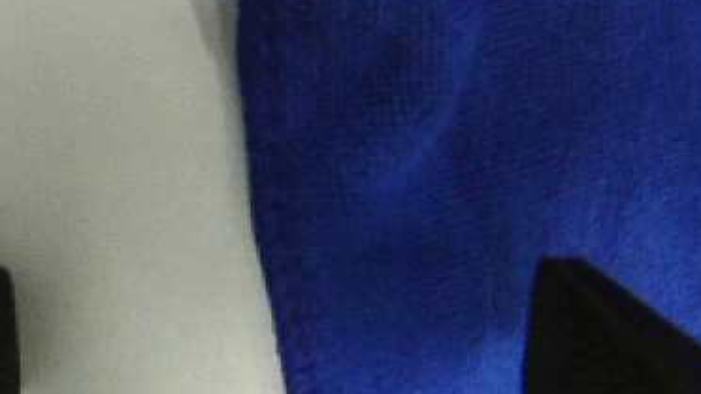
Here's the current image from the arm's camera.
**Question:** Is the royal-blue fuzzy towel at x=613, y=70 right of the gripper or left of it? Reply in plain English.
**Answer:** I'm going with right.

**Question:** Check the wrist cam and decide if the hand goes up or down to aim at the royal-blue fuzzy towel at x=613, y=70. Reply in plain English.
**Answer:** Up, in its own frame.

